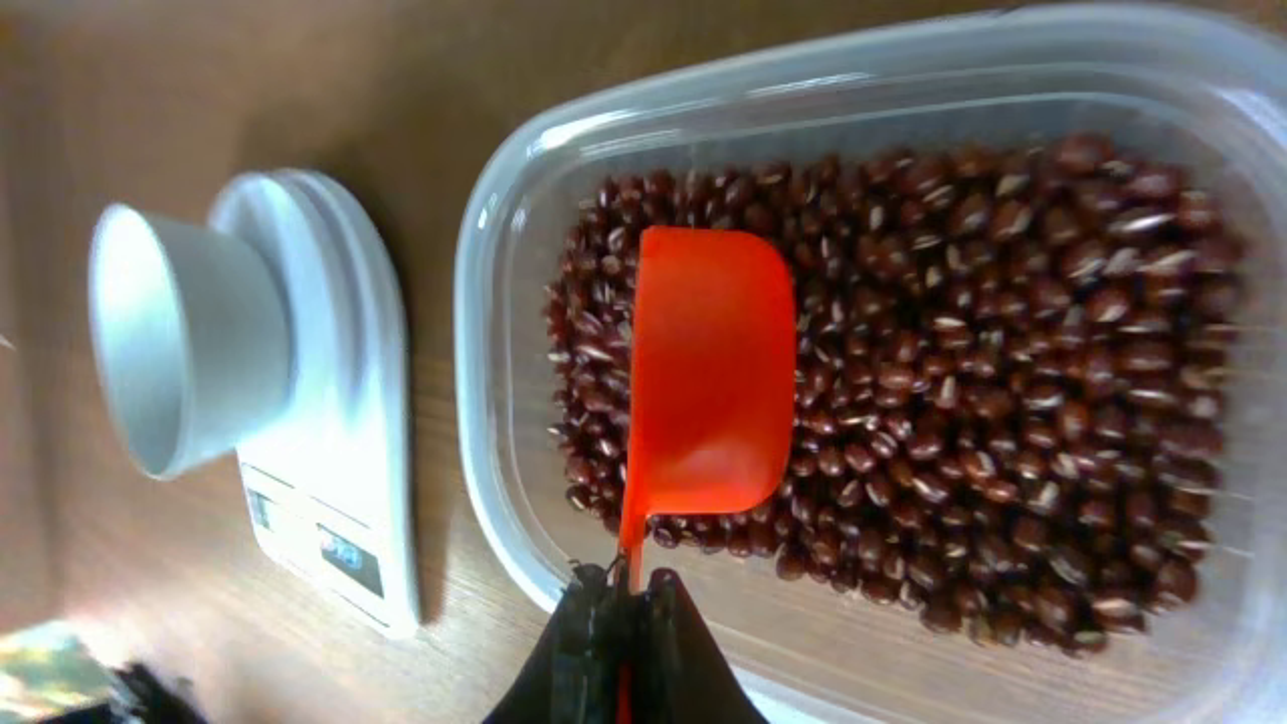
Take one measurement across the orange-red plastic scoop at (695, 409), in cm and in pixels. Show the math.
Physical size: about 2.7 cm
Edges: (632, 405), (791, 416)
Apparent size = sqrt((791 - 632)^2 + (416 - 405)^2) = 159 px
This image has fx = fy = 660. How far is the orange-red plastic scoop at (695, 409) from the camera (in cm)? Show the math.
Depth = focal length * physical size / apparent size = 660 * 2.7 / 159 = 11.2 cm
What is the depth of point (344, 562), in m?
0.33
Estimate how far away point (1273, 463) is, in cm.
9.3
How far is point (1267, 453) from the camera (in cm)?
9.3
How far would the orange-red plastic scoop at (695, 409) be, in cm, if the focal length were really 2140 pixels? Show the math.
Depth = focal length * physical size / apparent size = 2140 * 2.7 / 159 = 36.3 cm
